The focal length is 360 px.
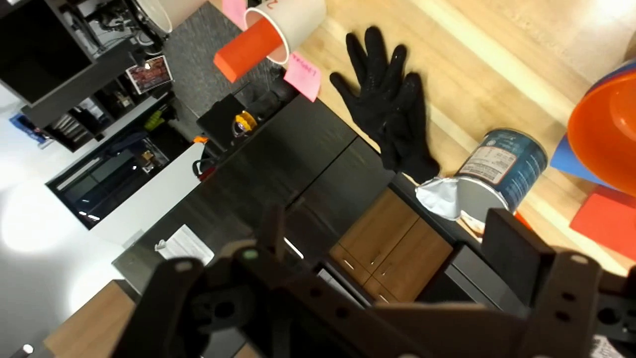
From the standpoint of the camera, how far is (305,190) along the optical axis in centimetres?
260.2

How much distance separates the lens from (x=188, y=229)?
224.9cm

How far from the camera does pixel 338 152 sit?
2746 mm

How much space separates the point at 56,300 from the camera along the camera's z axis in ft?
15.18

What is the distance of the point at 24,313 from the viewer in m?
4.50

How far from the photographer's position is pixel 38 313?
178.60 inches

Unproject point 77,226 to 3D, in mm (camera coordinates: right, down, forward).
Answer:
(-3251, 640, 4920)

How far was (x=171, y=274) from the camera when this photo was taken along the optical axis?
0.331 ft

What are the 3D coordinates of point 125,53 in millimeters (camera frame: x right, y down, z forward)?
(-2492, -1629, 4726)

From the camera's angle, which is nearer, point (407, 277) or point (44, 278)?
point (407, 277)

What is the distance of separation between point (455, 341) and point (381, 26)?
1.383 feet

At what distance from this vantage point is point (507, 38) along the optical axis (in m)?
0.34

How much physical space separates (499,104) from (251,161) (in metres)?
2.25

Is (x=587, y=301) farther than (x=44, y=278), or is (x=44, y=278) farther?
(x=44, y=278)

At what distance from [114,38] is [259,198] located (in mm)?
3530

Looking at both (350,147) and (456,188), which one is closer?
(456,188)

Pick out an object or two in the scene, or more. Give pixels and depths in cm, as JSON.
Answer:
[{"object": "orange bowl", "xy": [608, 125], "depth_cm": 31.7}, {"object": "blue block", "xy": [571, 158], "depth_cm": 34.3}, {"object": "red block", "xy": [606, 224], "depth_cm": 36.8}, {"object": "blue can", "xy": [512, 161], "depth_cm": 39.0}]

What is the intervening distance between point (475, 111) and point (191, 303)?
41.8cm
